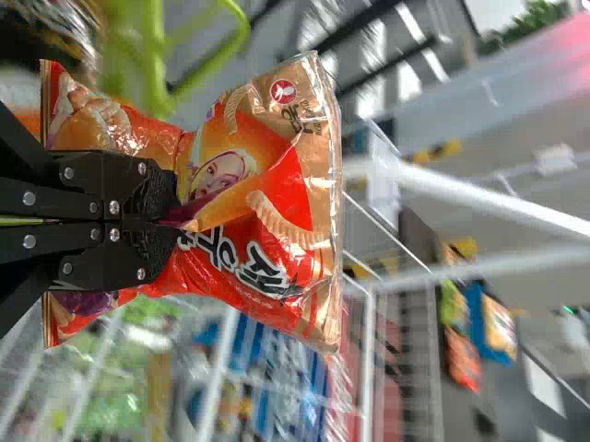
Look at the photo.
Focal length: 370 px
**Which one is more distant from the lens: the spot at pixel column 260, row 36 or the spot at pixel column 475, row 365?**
The spot at pixel column 260, row 36 is further.

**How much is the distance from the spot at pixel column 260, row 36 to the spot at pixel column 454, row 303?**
I get 187 cm.

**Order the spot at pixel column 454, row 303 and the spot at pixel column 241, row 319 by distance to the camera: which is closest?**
It looks like the spot at pixel column 241, row 319 is nearer.

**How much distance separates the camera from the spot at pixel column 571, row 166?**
About 144 cm.

